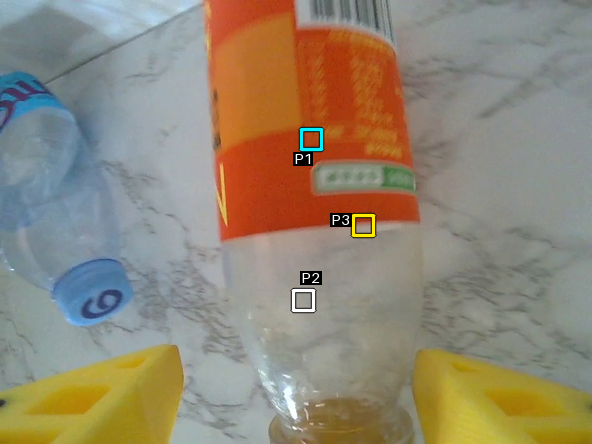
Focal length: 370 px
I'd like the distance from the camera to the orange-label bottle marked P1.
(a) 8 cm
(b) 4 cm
a
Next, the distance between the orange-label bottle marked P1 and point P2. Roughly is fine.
4 cm.
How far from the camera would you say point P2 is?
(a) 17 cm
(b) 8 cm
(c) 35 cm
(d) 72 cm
b
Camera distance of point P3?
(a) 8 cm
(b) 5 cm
a
